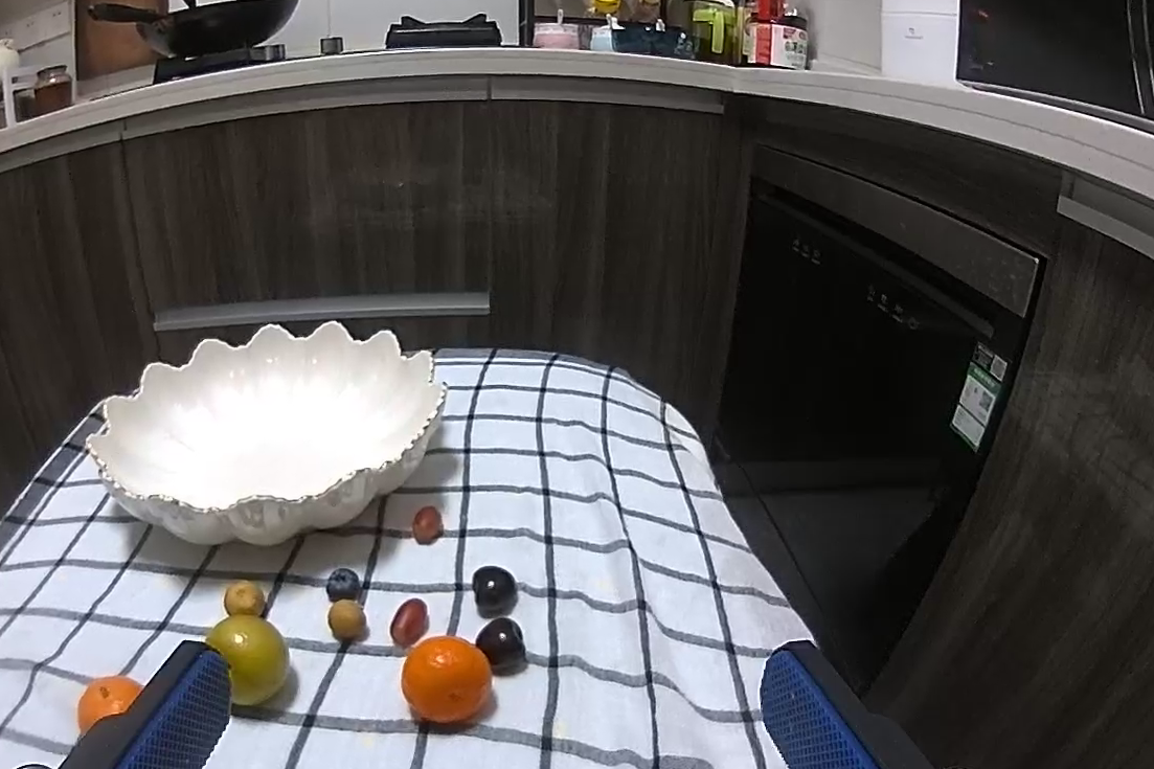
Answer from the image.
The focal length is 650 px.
1. Once the photo is flipped top to bottom, which side of the frame holds the empty white wavy bowl at <269, 428>, right or left?
left
2. If someone looks at this photo as it is, which side, right or left, should they search for the empty white wavy bowl at <269, 428>?
left
